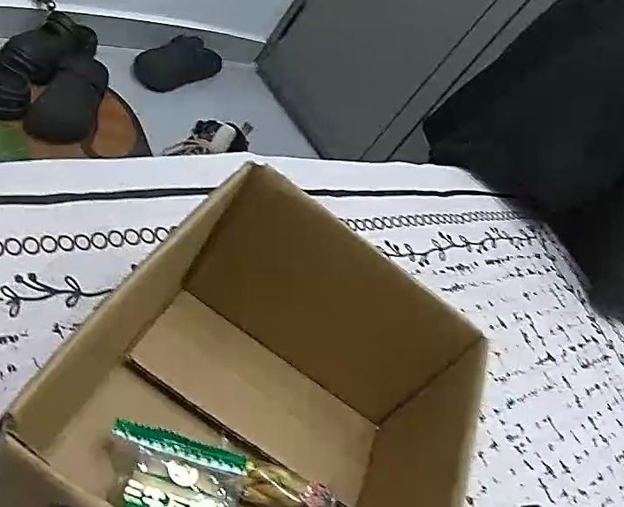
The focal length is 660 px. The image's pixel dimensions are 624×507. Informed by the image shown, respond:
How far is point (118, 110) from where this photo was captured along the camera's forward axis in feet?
4.150

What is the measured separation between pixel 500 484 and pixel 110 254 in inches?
11.47

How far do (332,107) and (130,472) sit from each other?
4.611ft

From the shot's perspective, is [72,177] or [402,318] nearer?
[402,318]

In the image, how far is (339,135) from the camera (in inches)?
61.86

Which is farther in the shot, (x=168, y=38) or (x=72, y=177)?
(x=168, y=38)

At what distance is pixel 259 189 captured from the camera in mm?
333

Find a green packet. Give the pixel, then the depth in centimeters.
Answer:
(174,488), 25.6 centimeters

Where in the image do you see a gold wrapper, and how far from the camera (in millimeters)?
(289, 488), 298 millimeters

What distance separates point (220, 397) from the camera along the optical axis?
334 millimetres

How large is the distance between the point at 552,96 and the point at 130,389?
0.563 meters

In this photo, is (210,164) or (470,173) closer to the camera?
(210,164)

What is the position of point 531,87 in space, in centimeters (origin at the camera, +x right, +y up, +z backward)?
(24.8, 19.5, -70.5)

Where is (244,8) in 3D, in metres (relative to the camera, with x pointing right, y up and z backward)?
(-0.164, 0.623, -1.573)

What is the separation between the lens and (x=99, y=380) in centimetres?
28.4

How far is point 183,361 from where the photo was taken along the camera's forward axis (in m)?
0.336

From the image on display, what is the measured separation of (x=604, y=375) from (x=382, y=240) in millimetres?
264

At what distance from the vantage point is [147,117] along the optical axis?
1322mm

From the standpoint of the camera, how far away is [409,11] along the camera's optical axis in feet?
4.668
